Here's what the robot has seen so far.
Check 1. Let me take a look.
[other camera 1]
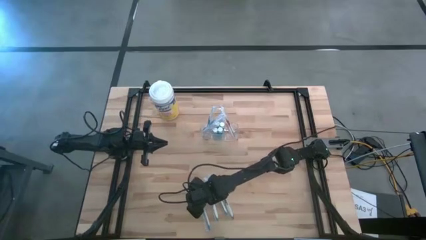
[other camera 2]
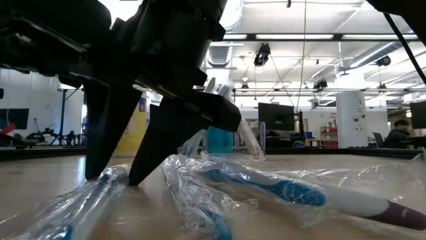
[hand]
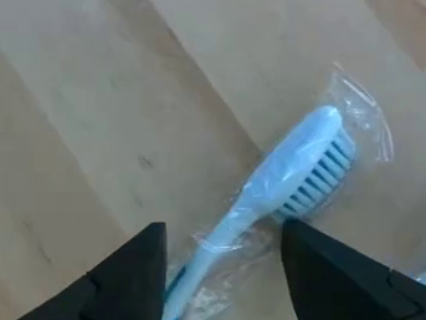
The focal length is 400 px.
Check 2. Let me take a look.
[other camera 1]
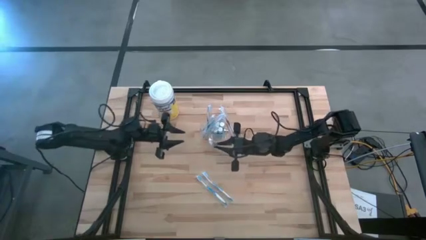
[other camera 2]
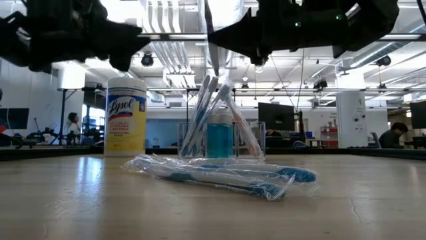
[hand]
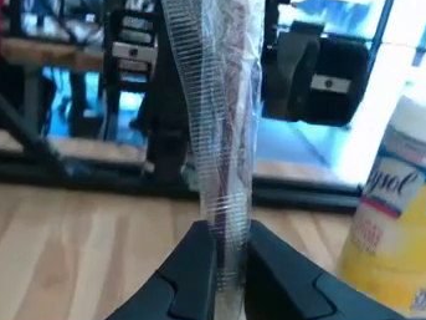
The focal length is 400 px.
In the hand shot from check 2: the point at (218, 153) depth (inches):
3.8
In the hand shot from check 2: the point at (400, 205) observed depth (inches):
14.5
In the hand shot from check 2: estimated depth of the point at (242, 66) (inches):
3.8
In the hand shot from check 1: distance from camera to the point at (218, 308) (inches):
4.2
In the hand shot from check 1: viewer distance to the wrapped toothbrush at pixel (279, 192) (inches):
3.7
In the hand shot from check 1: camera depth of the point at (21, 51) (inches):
4.5
